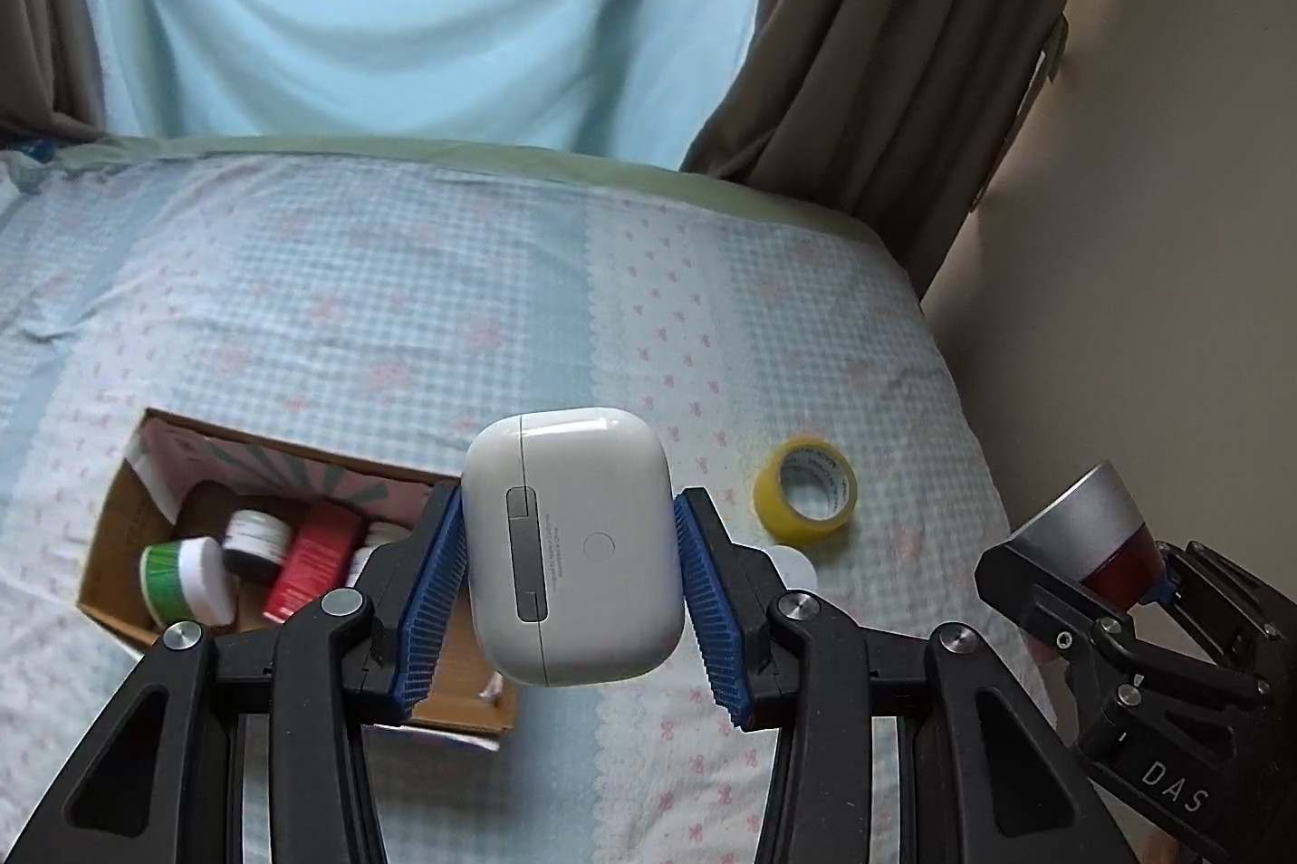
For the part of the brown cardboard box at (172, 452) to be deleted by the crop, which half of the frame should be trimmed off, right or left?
left
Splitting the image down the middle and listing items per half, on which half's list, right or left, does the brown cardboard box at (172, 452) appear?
left
